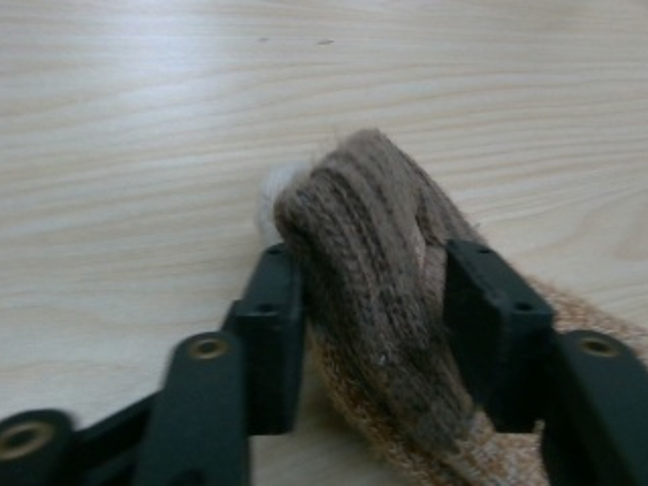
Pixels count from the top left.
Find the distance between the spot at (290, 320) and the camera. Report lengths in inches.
From the lens, the spot at (290, 320) is about 2.9 in away.
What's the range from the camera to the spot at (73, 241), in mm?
From where the picture was taken, the spot at (73, 241) is about 144 mm away.
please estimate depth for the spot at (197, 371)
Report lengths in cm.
The spot at (197, 371) appears at a camera distance of 6.4 cm.
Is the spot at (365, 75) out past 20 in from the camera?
no
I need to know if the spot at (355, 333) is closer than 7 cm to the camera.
no
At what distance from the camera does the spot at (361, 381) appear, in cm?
Relative to the camera, the spot at (361, 381) sits at a depth of 10.1 cm.
